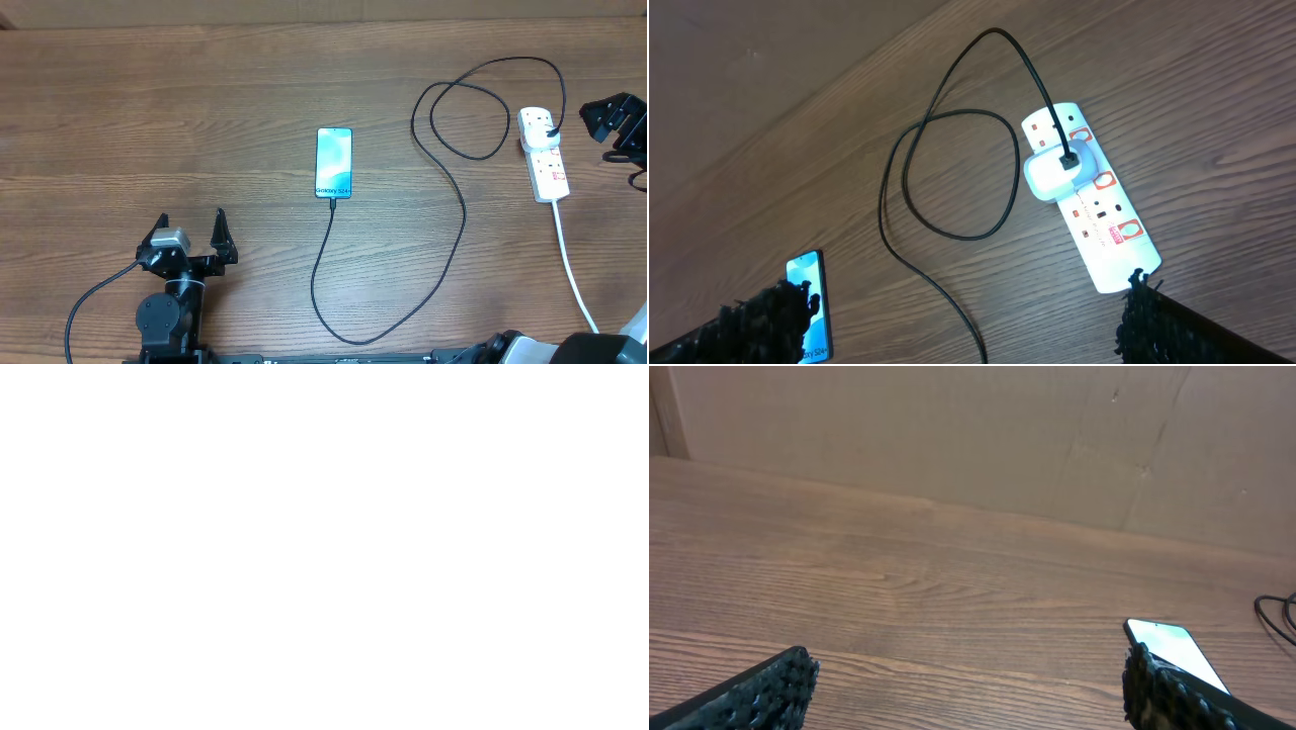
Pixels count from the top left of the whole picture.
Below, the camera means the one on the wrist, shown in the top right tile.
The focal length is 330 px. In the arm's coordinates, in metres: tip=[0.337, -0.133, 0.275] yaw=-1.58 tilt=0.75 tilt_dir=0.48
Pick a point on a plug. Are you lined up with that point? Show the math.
Plug: at (1051, 173)
Spot straight below the gripper: (1078, 267)
Offset right in the picture: about -0.014 m
Offset up in the picture: about 0.093 m
Picture right, in the arm's axes = (cos(yaw), sin(yaw)) = (cos(-1.58), sin(-1.58)) = (-0.009, -1.000)
Picture up, in the arm's axes = (-sin(yaw), cos(yaw)) = (1.000, -0.009)
Move = offset right * picture right + offset up * picture up = -0.014 * (-0.009, -1.000) + 0.093 * (1.000, -0.009) = (0.093, 0.013) m
Target = tip + move = (0.337, -0.133) + (0.093, 0.013) = (0.430, -0.120) m
Length of the move = sqrt(0.093^2 + 0.013^2) = 0.094 m
Lined up (within 0.02 m)? 0.094 >= 0.02, so no
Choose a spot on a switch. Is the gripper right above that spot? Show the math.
Switch: at (1104, 182)
Spot straight below the gripper: (1078, 267)
Offset right in the picture: about 0.033 m
Offset up in the picture: about 0.086 m
Picture right, in the arm's axes = (cos(yaw), sin(yaw)) = (cos(-1.58), sin(-1.58)) = (-0.009, -1.000)
Picture up, in the arm's axes = (-sin(yaw), cos(yaw)) = (1.000, -0.009)
Move = offset right * picture right + offset up * picture up = 0.033 * (-0.009, -1.000) + 0.086 * (1.000, -0.009) = (0.086, -0.034) m
Target = tip + move = (0.337, -0.133) + (0.086, -0.034) = (0.423, -0.167) m
Length of the move = sqrt(0.086^2 + (-0.034)^2) = 0.092 m
Lined up (within 0.02 m)? 0.092 >= 0.02, so no
